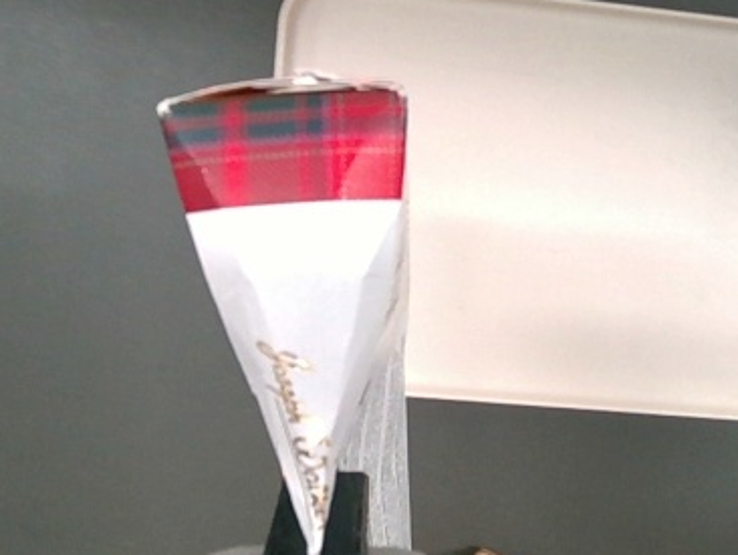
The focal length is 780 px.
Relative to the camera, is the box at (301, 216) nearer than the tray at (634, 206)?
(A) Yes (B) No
(A) Yes
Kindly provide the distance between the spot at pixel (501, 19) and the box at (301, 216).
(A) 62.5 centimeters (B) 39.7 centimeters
(B) 39.7 centimeters
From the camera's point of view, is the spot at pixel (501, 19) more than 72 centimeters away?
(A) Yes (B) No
(B) No
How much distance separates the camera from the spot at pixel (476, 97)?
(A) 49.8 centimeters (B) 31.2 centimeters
(A) 49.8 centimeters
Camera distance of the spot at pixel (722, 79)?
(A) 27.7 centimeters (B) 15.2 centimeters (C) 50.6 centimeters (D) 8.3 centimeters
(C) 50.6 centimeters
